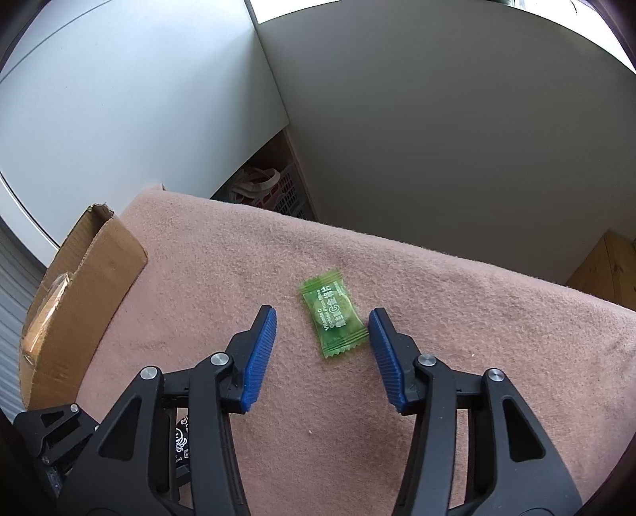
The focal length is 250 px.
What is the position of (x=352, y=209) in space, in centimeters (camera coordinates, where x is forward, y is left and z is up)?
(80.3, -11.1, 13.8)

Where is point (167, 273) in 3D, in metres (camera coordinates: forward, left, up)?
(0.188, 0.136, -0.020)

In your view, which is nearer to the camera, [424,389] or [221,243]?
[424,389]

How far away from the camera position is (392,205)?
2.278ft

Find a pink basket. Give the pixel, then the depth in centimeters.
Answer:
[274, 191], 72.2 centimeters

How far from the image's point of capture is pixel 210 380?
64 millimetres

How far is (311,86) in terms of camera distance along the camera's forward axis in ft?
1.670

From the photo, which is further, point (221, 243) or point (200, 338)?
point (221, 243)

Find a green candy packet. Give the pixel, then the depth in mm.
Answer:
(333, 318), 129 mm

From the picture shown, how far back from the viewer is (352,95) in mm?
484

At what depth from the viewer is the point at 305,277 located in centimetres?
15.2

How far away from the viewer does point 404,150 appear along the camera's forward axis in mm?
535

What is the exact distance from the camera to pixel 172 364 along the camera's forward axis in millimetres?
134

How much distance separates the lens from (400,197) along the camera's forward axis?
657 mm

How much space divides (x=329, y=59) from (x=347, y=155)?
0.901 feet

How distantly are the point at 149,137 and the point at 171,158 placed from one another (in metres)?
0.068

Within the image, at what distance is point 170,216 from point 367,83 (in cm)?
47.4

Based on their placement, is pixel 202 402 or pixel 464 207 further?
pixel 464 207

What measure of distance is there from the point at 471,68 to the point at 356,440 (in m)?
0.553
